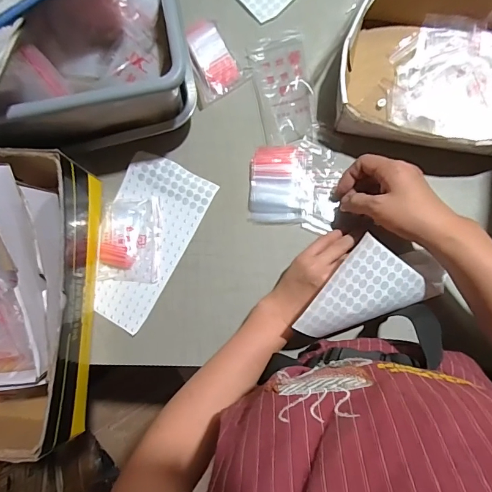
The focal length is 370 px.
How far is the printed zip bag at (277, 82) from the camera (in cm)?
49.5
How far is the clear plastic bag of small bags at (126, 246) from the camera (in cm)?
50.9
